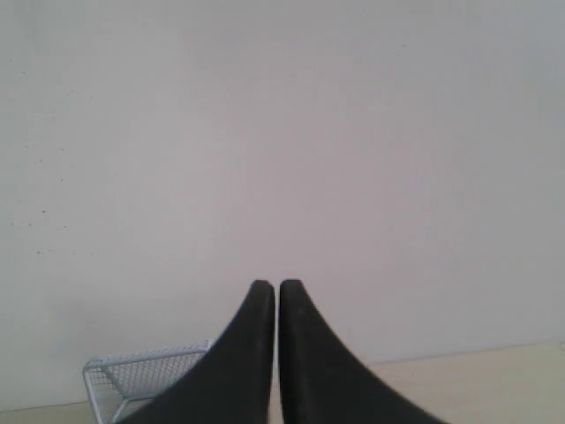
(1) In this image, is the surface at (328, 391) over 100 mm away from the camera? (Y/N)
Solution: N
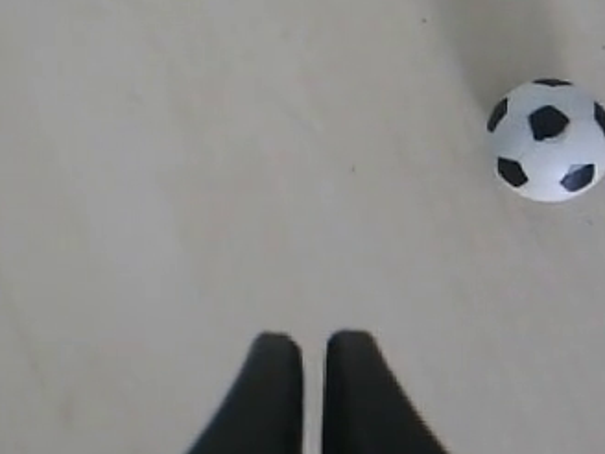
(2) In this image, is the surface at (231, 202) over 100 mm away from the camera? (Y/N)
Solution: Y
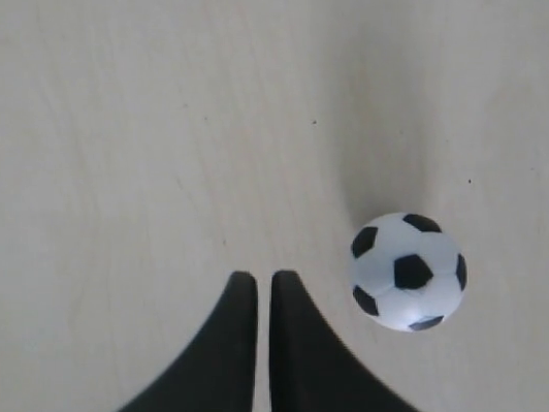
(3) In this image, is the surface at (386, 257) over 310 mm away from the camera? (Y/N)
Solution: N
